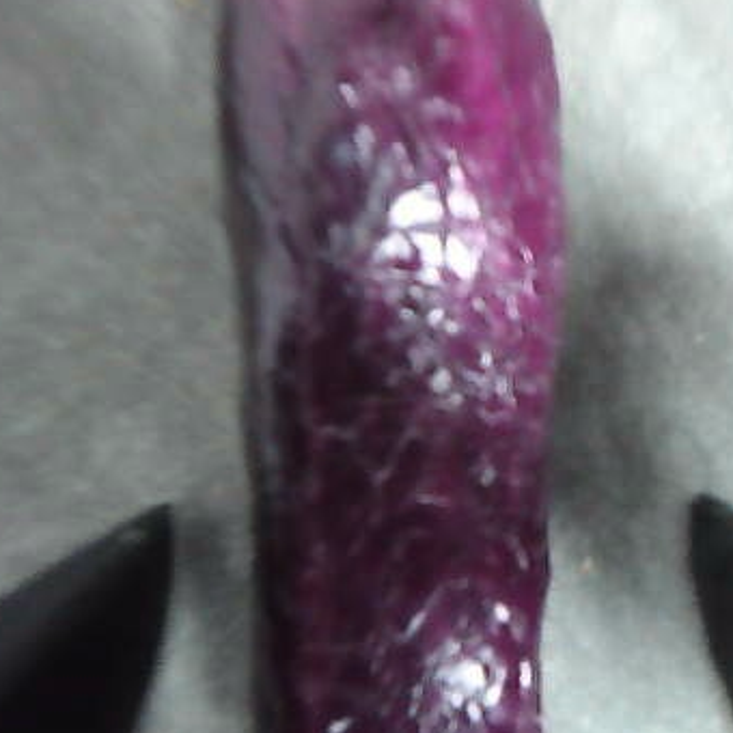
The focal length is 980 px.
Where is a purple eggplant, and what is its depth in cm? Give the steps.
Location: (395, 93)
Opposite edges: (249, 355), (557, 341)
Apparent size = sqrt((557 - 249)**2 + (355 - 341)**2) = 308 px
True size ~ 3.5 cm
Distance = focal length * true size / apparent size = 980 * 3.5 / 308 = 11.1 cm
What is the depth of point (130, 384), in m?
0.139
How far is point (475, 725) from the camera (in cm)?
10.6
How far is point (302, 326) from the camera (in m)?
0.105
